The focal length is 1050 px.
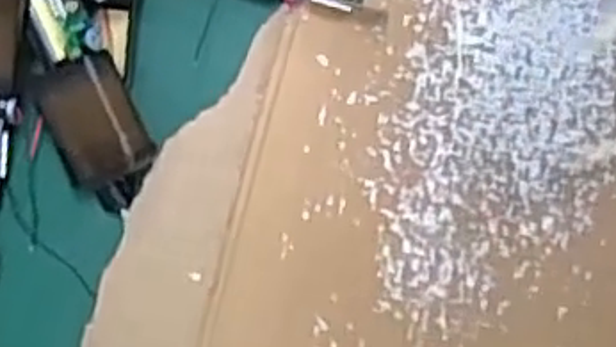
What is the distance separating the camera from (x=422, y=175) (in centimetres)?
39.5

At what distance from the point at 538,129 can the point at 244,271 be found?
12.2 cm

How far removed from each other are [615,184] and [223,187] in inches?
5.75

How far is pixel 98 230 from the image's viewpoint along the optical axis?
15.80 inches

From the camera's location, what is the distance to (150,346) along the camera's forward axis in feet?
1.277

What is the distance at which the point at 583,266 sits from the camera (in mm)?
389

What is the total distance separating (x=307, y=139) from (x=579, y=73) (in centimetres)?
10.6

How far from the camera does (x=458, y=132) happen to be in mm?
396

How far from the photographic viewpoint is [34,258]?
1.304 feet

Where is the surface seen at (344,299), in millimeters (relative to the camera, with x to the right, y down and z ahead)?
(14, 46, 390)

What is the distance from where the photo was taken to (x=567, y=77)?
15.59 inches

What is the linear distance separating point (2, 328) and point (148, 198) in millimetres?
71

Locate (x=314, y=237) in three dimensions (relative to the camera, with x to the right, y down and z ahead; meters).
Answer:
(0.002, 0.024, 0.393)

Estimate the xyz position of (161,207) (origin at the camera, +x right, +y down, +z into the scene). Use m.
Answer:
(-0.054, 0.012, 0.391)

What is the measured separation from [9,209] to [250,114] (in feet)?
0.312

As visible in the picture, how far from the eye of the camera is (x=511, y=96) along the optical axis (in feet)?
1.302

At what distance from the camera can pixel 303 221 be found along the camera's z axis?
39.4 cm
